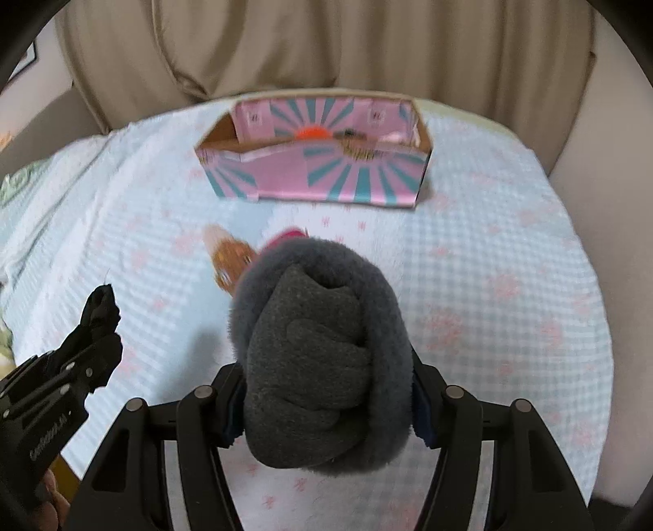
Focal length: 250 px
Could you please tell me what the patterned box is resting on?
A light blue checked cloth

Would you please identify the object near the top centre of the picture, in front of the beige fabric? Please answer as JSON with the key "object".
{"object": "open cardboard box"}

The pink-and-teal cardboard box at (318,179) is how far from the camera in mm?
The camera is separated from the pink-and-teal cardboard box at (318,179) by 304 mm.

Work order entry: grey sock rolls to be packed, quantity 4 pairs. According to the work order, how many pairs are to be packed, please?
4 pairs

Looking at this photo, what's the depth of the fuzzy grey sock roll at (323,351) in mm?
From where the picture was taken, the fuzzy grey sock roll at (323,351) is about 75 mm away.

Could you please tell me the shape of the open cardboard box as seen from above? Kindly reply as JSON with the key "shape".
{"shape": "rectangular"}

Find how much deeper the spot at pixel (269,485) is than the spot at pixel (394,315) in this image. In mm, please.
The depth of the spot at pixel (269,485) minus the depth of the spot at pixel (394,315) comes out to 83 mm.

